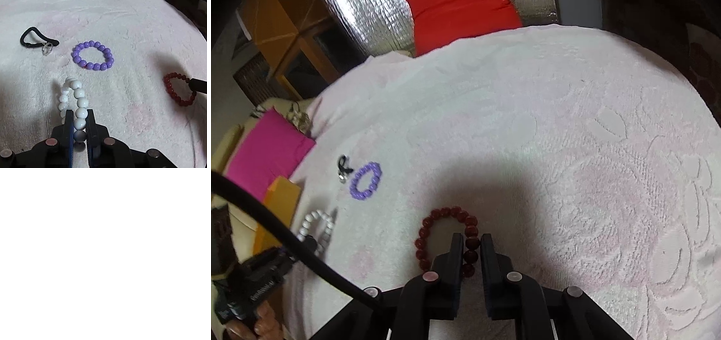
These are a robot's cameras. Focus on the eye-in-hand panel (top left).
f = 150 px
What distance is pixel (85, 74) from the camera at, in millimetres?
186 mm
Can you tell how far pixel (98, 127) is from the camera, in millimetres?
99 mm
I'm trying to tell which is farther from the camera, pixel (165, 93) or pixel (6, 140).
Pixel (165, 93)
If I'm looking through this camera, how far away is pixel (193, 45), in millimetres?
370 mm
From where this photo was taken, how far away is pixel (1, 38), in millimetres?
178 mm
